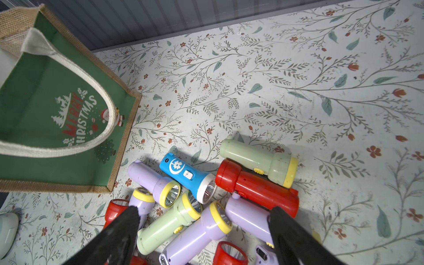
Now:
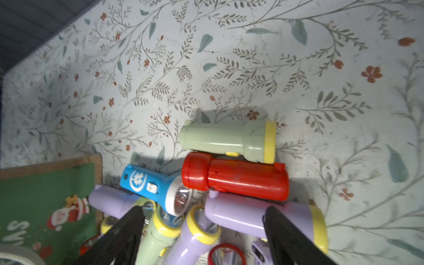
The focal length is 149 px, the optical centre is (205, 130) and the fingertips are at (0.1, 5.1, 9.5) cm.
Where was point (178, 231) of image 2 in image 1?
[199, 216]
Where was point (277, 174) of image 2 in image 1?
[291, 196]
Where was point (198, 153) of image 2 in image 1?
[233, 162]
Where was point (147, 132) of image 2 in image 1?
[190, 134]
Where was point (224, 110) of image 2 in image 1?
[257, 139]
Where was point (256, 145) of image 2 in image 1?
[280, 170]
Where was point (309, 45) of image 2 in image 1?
[332, 117]
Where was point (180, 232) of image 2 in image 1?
[200, 217]
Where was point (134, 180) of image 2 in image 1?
[174, 164]
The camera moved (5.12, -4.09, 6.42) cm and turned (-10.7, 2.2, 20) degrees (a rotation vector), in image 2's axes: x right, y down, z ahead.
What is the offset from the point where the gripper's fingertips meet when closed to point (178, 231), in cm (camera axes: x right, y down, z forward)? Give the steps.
Same point in image 1: (199, 216)
Lens distortion: small
Corrected for the turn = (199, 216) rotated by (10.7, -2.2, -20) degrees = (217, 181)
Shift in y = 181 - 231 = -50 px
Pixels from centre = 181 - 130 = 51 px
Depth = (focal length * move down - pixels from centre * move ahead) / shift = (149 * (-4.09) - 51 * 6.42) / (-50) = (-609.41 - 327.42) / (-50) = -936.83 / (-50) = 18.7 cm
Right of the camera ~ -3.4 cm
Down from the camera ~ 11.9 cm
From the fingertips = (right, down, depth) - fingertips = (-3.4, 11.9, 18.7) - (0.1, 5.1, 9.5) = (-3.5, 6.8, 9.2) cm
Would closing now pinch that exact spot? no
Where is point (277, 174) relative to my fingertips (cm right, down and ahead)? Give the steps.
Same point in image 1: (291, 196)
Lens distortion: small
Corrected for the turn = (291, 196) rotated by (10.7, -2.2, -20) degrees = (292, 135)
Shift in y = 135 - 174 = -39 px
Pixels from centre = 135 - 130 = 5 px
Depth = (focal length * move down - pixels from centre * move ahead) / shift = (149 * (-4.09) - 5 * 6.42) / (-39) = (-609.41 - 32.1) / (-39) = -641.51 / (-39) = 16.4 cm
Right of the camera ~ 8.0 cm
Down from the camera ~ 4.5 cm
From the fingertips = (right, down, depth) - fingertips = (8.0, 4.5, 16.4) - (0.1, 5.1, 9.5) = (7.9, -0.6, 6.9) cm
Would closing now pinch that exact spot? no
